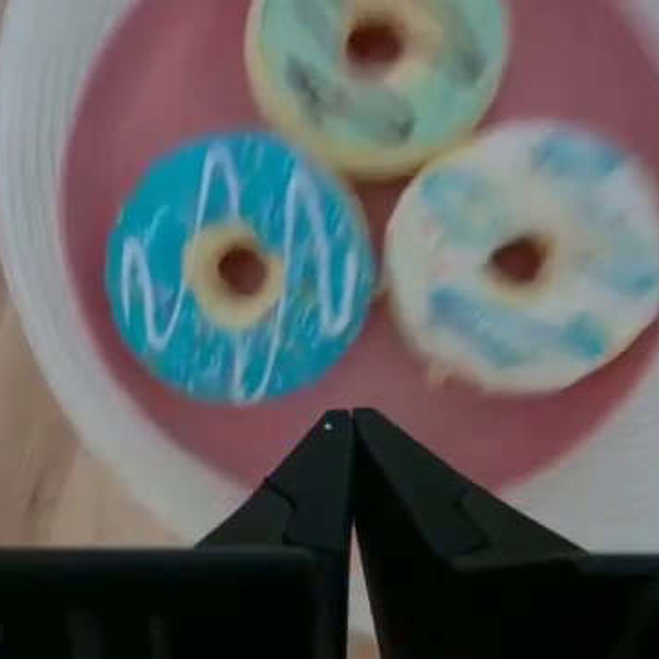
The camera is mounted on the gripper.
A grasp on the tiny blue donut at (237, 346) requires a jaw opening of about 80 mm.
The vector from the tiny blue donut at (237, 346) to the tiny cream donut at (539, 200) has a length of 99 mm.
